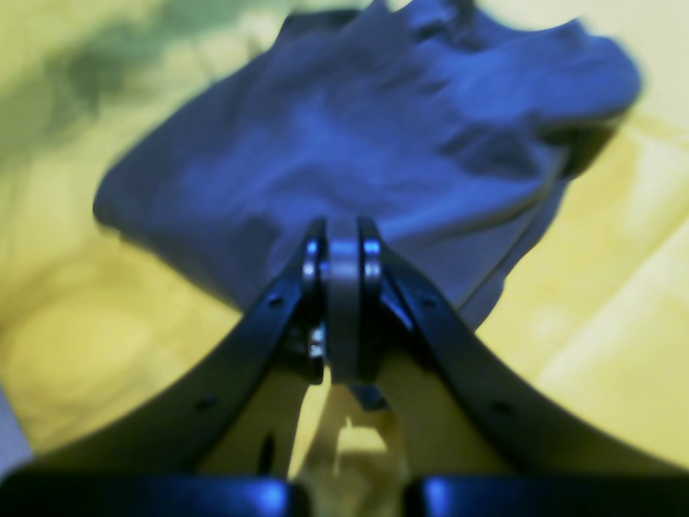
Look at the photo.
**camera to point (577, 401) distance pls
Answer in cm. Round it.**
19 cm

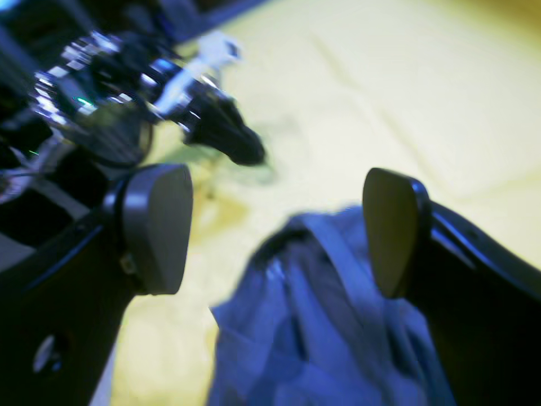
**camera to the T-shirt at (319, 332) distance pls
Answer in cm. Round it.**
26 cm

